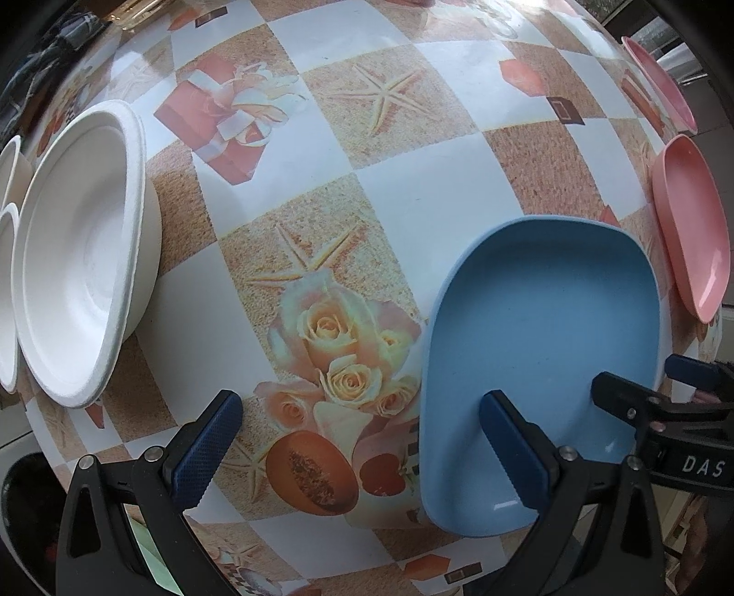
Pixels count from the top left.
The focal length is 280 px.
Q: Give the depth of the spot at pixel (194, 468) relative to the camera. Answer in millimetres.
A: Maybe 65 millimetres.
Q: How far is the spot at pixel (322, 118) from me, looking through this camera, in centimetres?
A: Roughly 11.6 centimetres from the viewpoint.
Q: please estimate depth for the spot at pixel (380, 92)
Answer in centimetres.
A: About 11.6 centimetres.
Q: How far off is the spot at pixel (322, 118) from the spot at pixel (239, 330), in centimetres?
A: Looks like 11.0 centimetres.
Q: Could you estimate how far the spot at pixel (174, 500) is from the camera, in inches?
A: Estimated at 1.9 inches.
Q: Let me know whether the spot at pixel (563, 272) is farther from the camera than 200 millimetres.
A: no
